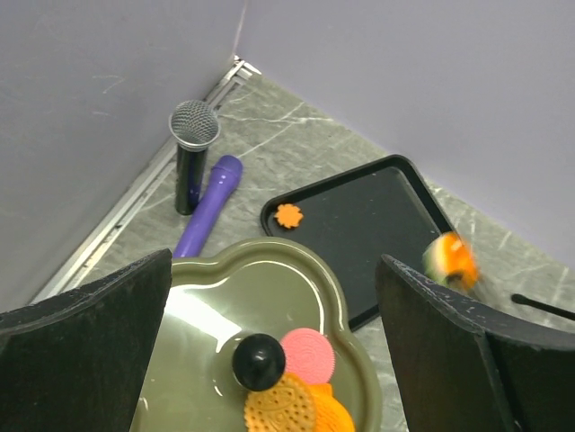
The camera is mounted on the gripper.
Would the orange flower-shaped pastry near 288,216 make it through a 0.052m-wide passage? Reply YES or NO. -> YES.
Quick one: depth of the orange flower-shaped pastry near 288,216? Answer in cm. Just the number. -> 57.8
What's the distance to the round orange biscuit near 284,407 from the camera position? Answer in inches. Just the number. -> 8.9
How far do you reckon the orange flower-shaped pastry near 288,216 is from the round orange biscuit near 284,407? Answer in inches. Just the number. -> 14.7
